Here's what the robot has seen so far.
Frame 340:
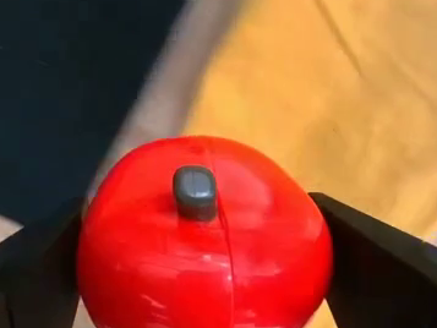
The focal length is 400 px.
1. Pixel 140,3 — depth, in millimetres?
143
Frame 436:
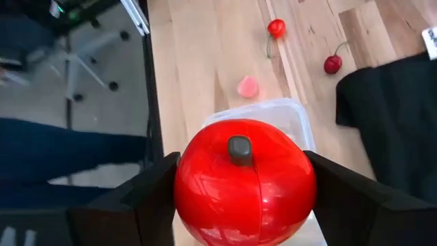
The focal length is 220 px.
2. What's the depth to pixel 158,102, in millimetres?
403
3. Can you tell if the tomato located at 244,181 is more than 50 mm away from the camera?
Yes.
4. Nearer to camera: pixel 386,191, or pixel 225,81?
pixel 386,191
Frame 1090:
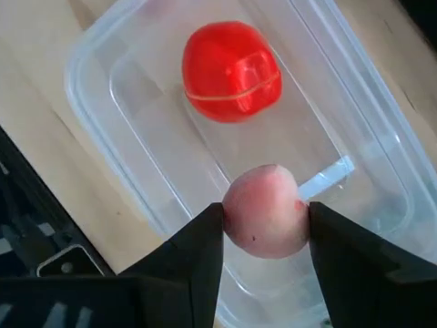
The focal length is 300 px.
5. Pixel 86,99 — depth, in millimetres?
240
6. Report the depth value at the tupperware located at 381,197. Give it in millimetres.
199
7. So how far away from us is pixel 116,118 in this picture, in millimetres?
235
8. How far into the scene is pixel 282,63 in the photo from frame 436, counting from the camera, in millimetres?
325
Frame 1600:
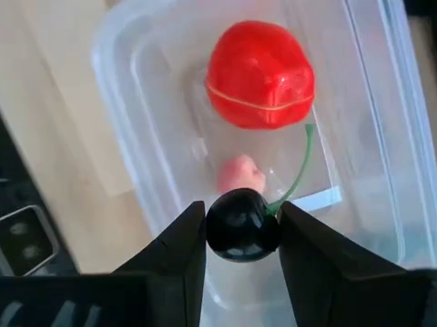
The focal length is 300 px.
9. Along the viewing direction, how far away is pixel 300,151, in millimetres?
206
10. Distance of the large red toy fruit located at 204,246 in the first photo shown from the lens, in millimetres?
78
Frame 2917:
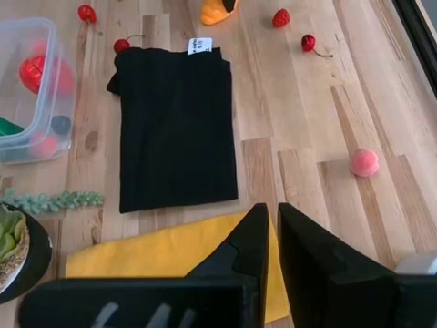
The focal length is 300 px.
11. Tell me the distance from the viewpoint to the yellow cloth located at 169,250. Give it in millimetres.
332
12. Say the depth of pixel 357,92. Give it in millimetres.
393
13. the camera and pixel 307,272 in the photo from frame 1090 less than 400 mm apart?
Yes.
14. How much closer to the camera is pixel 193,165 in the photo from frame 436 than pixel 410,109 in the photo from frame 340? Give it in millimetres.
83
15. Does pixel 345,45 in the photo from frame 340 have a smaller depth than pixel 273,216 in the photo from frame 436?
No.
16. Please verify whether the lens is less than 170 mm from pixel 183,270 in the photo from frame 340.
Yes.
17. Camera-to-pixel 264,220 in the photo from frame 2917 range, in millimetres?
88
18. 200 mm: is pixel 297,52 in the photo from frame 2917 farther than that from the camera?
Yes.
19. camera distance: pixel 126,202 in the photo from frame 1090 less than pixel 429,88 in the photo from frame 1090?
No.
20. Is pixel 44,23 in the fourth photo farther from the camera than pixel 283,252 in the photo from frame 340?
Yes.
